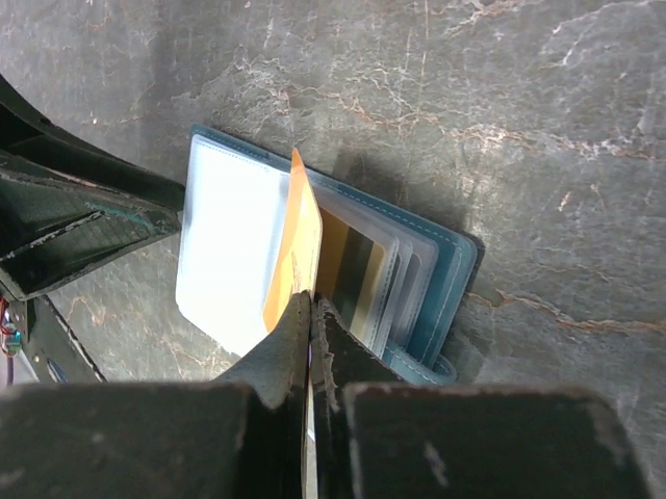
> Tell me the distance from the viewpoint to pixel x=360, y=290.
152 mm
> I'd like the distance from the camera to pixel x=401, y=116.
154 mm
> Pixel x=126, y=117 — depth?
287 mm
> Tell me the distance from the viewpoint to pixel x=340, y=237.
156 mm
> Is pixel x=362, y=50 or is pixel x=409, y=471 the farther one from the camera?
Pixel x=362, y=50
> If I'm looking through this camera, how far away is pixel x=194, y=361?
268 mm
> What's the straight distance from pixel x=194, y=361 over to pixel x=360, y=290?
158 mm
